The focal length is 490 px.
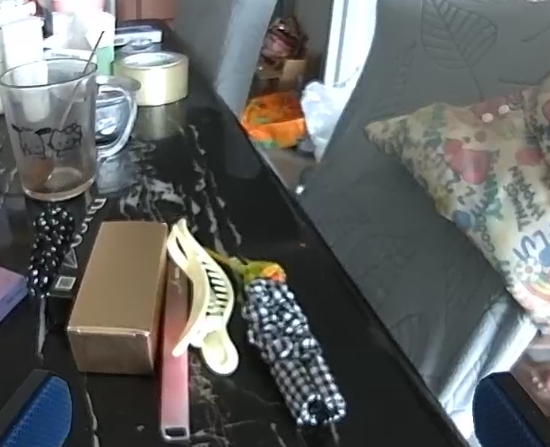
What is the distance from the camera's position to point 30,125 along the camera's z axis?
13.82 inches

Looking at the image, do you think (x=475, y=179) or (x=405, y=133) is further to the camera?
(x=405, y=133)

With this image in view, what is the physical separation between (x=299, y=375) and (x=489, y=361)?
0.801 feet

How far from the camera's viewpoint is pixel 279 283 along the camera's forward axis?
0.286m

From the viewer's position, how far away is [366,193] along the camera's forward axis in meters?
0.585

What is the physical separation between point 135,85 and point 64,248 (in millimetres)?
262

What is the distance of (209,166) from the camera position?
0.475 meters

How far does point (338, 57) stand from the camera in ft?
6.909

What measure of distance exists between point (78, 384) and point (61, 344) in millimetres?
35

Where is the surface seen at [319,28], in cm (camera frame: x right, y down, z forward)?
(21.4, -93.9, 221.8)

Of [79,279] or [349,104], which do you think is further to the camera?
[349,104]

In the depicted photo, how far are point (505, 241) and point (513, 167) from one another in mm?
58

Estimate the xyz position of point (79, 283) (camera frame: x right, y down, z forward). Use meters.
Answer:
(-0.119, 0.036, 0.279)

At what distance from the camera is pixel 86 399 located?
0.788 feet

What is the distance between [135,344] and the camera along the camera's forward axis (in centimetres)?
24.0

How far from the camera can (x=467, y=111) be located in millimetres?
413

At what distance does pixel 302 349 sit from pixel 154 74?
45.4cm

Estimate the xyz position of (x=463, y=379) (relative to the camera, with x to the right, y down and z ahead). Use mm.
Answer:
(174, 144, 413)

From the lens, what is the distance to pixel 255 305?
0.914ft

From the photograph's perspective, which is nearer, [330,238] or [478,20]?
[478,20]

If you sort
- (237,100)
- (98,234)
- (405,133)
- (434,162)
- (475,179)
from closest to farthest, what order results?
(98,234) → (475,179) → (434,162) → (405,133) → (237,100)

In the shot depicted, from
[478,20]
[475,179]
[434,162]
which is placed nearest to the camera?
[475,179]
